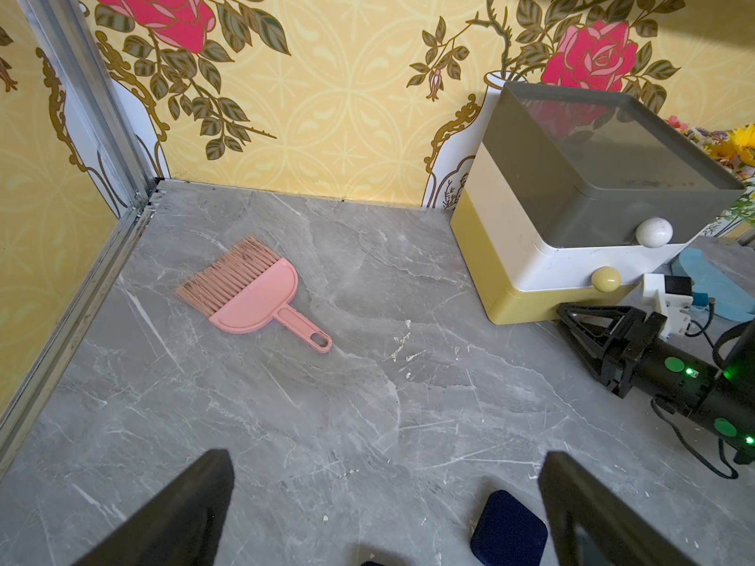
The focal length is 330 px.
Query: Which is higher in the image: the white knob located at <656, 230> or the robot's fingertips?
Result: The white knob located at <656, 230> is higher in the image.
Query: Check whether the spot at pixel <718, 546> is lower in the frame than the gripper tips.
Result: Yes.
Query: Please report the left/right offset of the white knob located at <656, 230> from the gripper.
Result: 262 mm to the right to line up with the white knob located at <656, 230>.
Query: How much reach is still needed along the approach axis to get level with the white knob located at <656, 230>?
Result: Around 236 mm forward.
